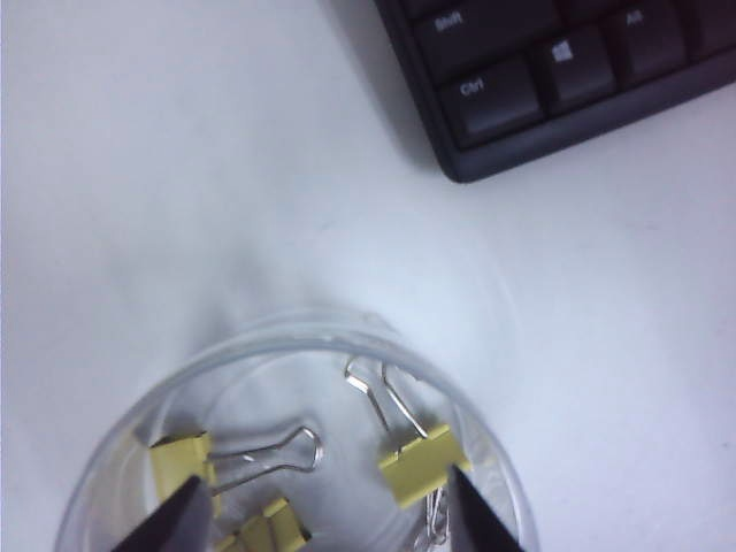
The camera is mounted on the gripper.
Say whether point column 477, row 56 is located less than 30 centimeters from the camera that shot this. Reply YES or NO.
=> YES.
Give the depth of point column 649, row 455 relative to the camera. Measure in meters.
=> Point column 649, row 455 sits about 0.180 meters away.
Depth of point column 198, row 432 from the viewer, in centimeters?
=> That's 16.4 centimeters.
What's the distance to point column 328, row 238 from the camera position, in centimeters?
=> 16.8 centimeters.
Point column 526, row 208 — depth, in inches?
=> I'd estimate 6.8 inches.
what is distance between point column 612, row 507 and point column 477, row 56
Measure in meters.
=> Roughly 0.153 meters.
